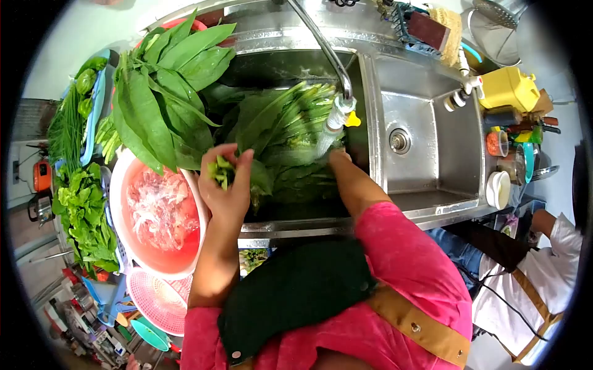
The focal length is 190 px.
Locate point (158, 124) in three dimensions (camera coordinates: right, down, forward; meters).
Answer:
(-0.221, -0.101, 0.226)

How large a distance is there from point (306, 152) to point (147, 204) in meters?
0.525

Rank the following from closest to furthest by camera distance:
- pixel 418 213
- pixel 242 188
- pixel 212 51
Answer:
1. pixel 242 188
2. pixel 212 51
3. pixel 418 213

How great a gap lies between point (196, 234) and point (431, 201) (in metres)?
0.930

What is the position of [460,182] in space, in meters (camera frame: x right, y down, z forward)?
(0.769, -0.026, 0.658)

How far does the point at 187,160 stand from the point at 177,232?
19.8 cm

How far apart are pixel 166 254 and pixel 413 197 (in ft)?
3.062

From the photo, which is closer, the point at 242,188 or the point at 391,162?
the point at 242,188

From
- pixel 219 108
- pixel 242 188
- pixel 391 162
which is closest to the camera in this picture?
pixel 242 188

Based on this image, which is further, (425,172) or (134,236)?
(425,172)

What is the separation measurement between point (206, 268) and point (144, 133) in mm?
240

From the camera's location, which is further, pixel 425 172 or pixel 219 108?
pixel 425 172

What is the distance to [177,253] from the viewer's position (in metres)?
0.366

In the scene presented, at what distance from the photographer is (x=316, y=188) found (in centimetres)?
66.6

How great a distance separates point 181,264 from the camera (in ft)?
1.224

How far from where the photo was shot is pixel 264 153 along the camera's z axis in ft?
2.092

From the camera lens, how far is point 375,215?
0.284 meters

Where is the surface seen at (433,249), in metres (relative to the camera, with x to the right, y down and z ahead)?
(0.173, 0.079, 0.190)

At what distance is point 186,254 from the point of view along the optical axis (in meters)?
0.369

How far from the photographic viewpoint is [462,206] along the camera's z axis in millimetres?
471

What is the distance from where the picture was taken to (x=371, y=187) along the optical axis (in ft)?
1.143

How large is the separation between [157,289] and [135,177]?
51.7cm

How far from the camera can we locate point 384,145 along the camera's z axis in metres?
0.444
